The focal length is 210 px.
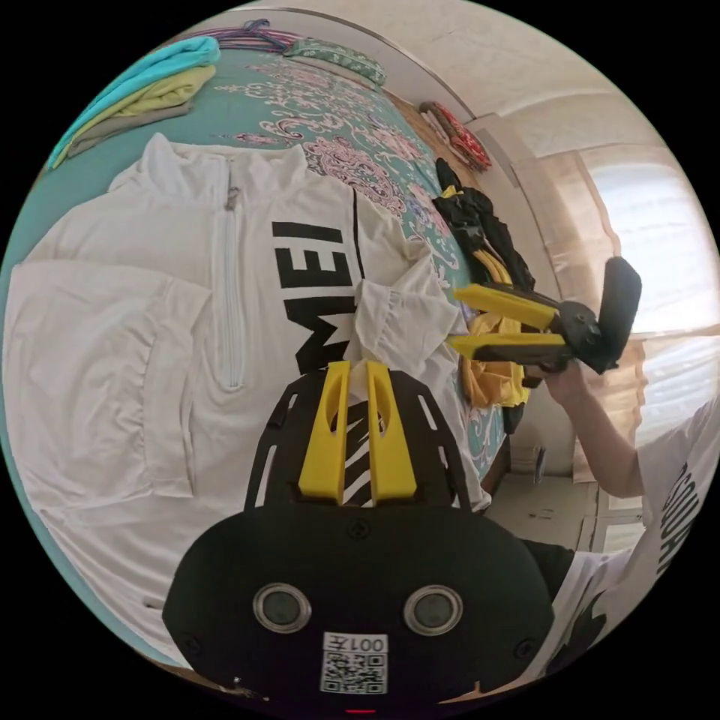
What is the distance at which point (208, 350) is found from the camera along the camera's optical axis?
160 mm

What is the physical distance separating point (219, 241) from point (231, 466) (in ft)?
0.739

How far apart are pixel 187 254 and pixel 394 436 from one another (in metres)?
0.242

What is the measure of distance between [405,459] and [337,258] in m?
0.263

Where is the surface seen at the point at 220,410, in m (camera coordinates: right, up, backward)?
(-0.128, -0.040, -0.160)

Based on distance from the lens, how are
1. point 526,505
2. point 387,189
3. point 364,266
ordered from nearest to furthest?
point 364,266 → point 387,189 → point 526,505

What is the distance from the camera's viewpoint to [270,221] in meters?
0.203

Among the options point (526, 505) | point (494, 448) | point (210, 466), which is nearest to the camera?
point (210, 466)

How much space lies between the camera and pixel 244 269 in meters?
0.187

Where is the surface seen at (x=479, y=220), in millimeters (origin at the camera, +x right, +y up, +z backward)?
(420, 526, -586)

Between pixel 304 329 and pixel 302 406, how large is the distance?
15.2cm

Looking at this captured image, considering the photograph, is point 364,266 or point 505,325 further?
point 505,325

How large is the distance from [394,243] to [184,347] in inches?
12.91

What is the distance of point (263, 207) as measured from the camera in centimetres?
19.7

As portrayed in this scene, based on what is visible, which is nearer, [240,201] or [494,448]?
[240,201]

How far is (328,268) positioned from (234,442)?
224mm

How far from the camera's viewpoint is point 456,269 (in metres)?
0.508

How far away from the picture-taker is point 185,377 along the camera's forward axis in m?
0.144

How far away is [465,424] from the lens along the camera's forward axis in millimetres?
401

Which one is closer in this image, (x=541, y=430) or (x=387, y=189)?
(x=387, y=189)

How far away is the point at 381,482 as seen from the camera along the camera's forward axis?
0.208 feet

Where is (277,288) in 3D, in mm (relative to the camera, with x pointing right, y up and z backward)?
(-93, 84, -209)

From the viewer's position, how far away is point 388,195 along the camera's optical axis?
371mm
